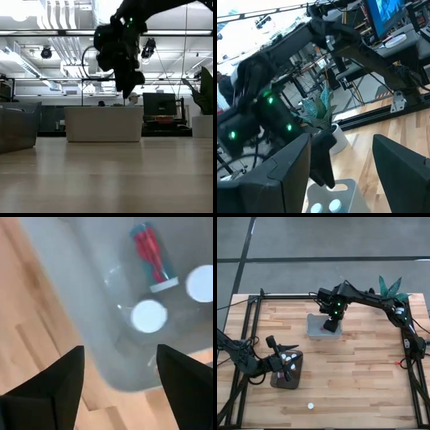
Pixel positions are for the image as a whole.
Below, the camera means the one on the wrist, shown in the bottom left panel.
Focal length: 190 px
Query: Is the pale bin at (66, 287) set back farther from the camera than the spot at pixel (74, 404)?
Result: yes
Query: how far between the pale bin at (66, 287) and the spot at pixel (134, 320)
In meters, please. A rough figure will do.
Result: Somewhere around 0.06 m.
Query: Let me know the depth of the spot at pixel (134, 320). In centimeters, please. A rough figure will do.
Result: 15 cm, roughly.
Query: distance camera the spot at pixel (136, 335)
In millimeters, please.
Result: Close to 223 mm.
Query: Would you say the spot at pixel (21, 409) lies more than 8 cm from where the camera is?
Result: no
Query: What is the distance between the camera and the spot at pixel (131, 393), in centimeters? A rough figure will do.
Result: 16 cm, roughly.
